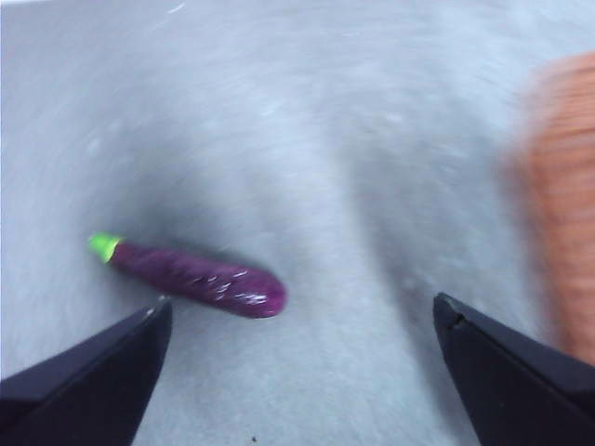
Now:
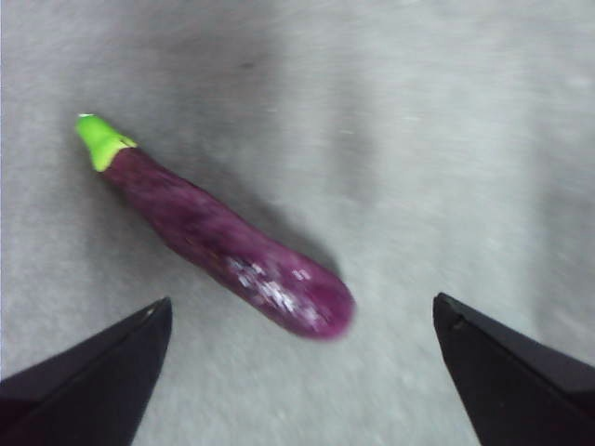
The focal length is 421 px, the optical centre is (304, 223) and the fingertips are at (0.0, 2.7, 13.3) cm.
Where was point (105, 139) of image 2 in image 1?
[106, 244]
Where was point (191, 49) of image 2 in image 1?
[143, 184]
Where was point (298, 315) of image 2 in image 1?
[246, 298]
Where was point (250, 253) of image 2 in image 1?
[206, 273]
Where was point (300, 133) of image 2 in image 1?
[223, 205]
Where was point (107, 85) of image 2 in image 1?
[101, 219]
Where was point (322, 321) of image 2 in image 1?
[263, 299]
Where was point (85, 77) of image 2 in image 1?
[88, 218]
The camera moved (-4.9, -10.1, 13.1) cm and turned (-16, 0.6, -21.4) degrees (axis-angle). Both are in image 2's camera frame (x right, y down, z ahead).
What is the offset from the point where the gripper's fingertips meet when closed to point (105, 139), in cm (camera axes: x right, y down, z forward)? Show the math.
Same point in image 1: (106, 244)
Lens distortion: small
With the camera's turn undone = (106, 244) rotated by (16, -0.6, 21.4) degrees = (119, 47)
Shift in y = 47 − 139 = -92 px
Pixels from centre = 47 − 223 = -176 px
Depth = (focal length × move down − pixels from centre × move ahead) / shift = (421 × (-10.1) − (-176) × 13.1) / (-92) = (-4252.1 − (-2305.6)) / (-92) = -1946.5 / (-92) = 21.2 cm
Right of the camera = (x − centre x) × depth / focal length = (105 − 304) × 21.2 / 421 = -10.0 cm
Down from the camera = (y − centre y) × depth / focal length = (139 − 223) × 21.2 / 421 = -4.2 cm
Offset = (right, down, depth) − fingertips = (-10.0, -4.2, 21.2) − (0.0, 2.7, 13.3) = (-10.0, -6.9, 7.9) cm
Between the fingers? no
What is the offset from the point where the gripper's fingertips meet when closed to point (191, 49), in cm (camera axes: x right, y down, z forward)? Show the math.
Same point in image 1: (143, 184)
Lens distortion: small
With the camera's turn undone = (143, 184) rotated by (16, -0.6, 21.4) degrees = (174, -3)
Shift in y = -3 − 49 = -52 px
Pixels from centre = -3 − 223 = -226 px
Depth = (focal length × move down − pixels from centre × move ahead) / shift = (421 × (-10.1) − (-226) × 13.1) / (-52) = (-4252.1 − (-2960.6)) / (-52) = -1291.5 / (-52) = 24.8 cm
Right of the camera = (x − centre x) × depth / focal length = (191 − 304) × 24.8 / 421 = -6.7 cm
Down from the camera = (y − centre y) × depth / focal length = (49 − 223) × 24.8 / 421 = -10.2 cm
Offset = (right, down, depth) − fingertips = (-6.7, -10.2, 24.8) − (0.0, 2.7, 13.3) = (-6.7, -12.9, 11.5) cm
Between the fingers? no
